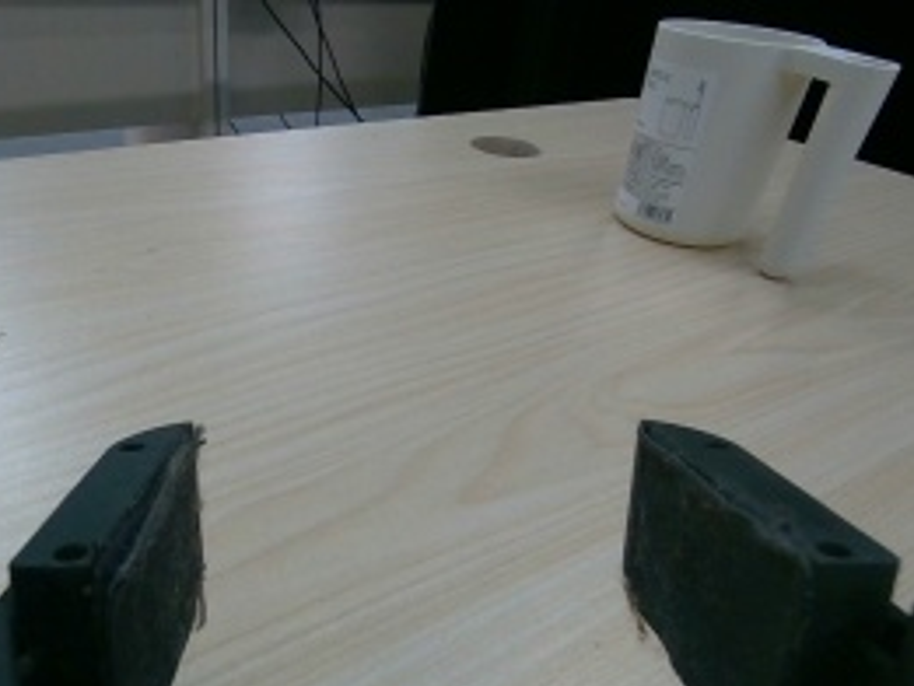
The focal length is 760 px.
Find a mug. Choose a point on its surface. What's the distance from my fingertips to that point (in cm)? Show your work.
Where the fingertips would meet: pixel (422, 470), depth ≈ 11.4 cm
Mug: pixel (730, 71), depth ≈ 34.0 cm
Ahead = object depth − fingertip depth = 34.0 − 11.4 = 22.6 cm
Right of the fingertips ≈ 15.8 cm
Down from the fingertips ≈ -16.5 cm
Distance = √(ahead² + right² + down²) = √(22.6² + 15.8² + (-16.5)²) = 32.1 cm
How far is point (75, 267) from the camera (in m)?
0.323
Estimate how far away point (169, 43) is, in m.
1.530
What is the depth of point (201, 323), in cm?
29.3
